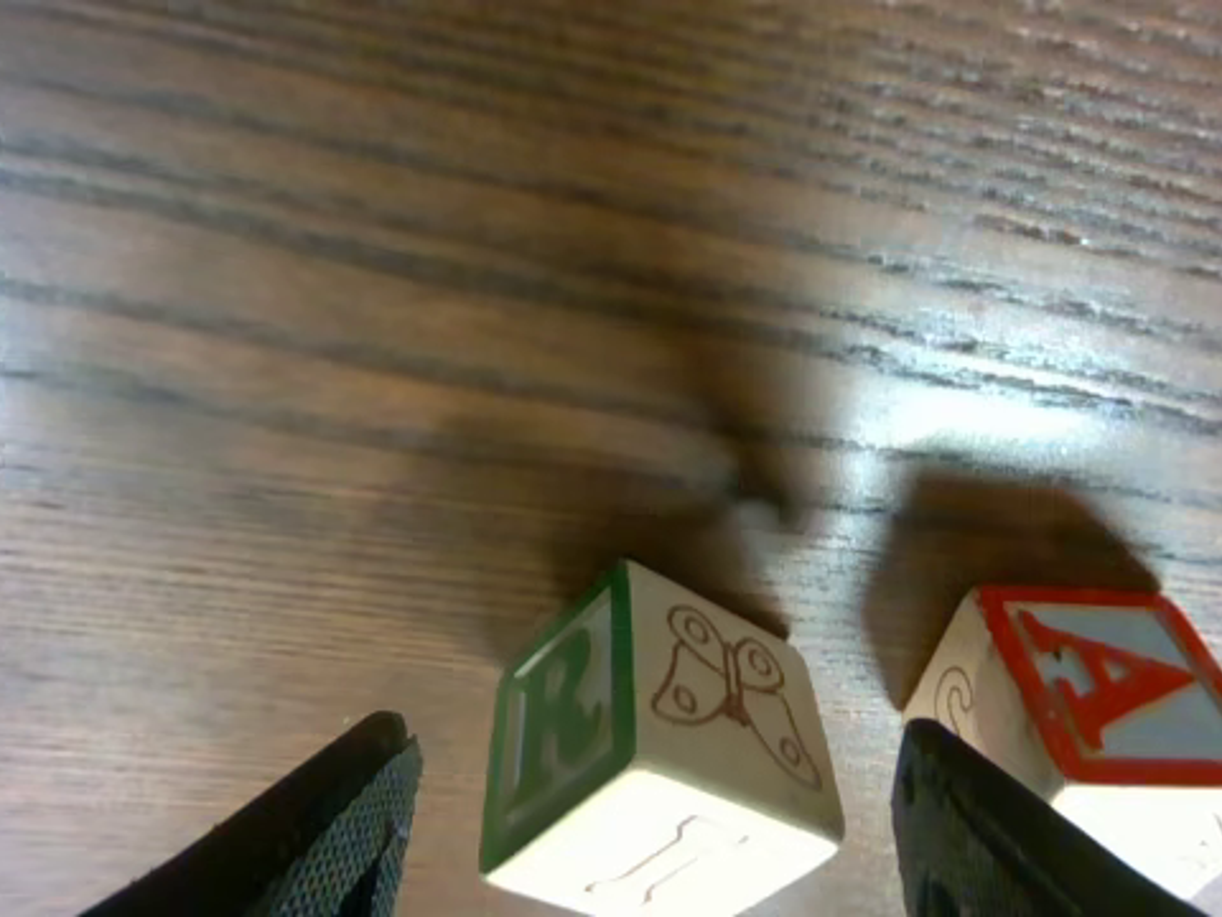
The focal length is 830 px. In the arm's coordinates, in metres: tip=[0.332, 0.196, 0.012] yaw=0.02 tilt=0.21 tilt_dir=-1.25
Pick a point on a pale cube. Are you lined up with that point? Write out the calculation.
Pale cube: at (665, 811)
Spot straight below the gripper: (647, 758)
Error right in the image ≈ 0.001 m
Error up in the image ≈ 0.005 m, after correcting for the viewing angle (in raw pixels, the point is below the landing spot)
Image right, in the arm's axes = (cos(yaw), sin(yaw)) = (cos(0.02), sin(0.02)) = (1.000, 0.020)
Image up, in the arm's axes = (-sin(yaw), cos(yaw)) = (-0.020, 1.000)
Move = error right · image right + error up · image up = 0.001 · (1.000, 0.020) + 0.005 · (-0.020, 1.000) = (0.001, 0.005) m
Target = tip + move = (0.332, 0.196) + (0.001, 0.005) = (0.333, 0.201) m
Length of the move = √(0.001² + 0.005²) = 0.005 m
Lined up (within 0.02 m)? 0.005 < 0.02, so yes
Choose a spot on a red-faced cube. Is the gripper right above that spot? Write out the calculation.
Red-faced cube: at (1078, 683)
Spot straight below the gripper: (647, 758)
Error right in the image ≈ 0.050 m
Error up in the image ≈ 0.006 m
Image right, in the arm's axes = (cos(yaw), sin(yaw)) = (cos(0.02), sin(0.02)) = (1.000, 0.020)
Image up, in the arm's axes = (-sin(yaw), cos(yaw)) = (-0.020, 1.000)
Move = error right · image right + error up · image up = 0.050 · (1.000, 0.020) + 0.006 · (-0.020, 1.000) = (0.050, 0.007) m
Target = tip + move = (0.332, 0.196) + (0.050, 0.007) = (0.382, 0.203) m
Length of the move = √(0.050² + 0.007²) = 0.050 m
Lined up (within 0.02 m)? 0.050 ≥ 0.02, so no
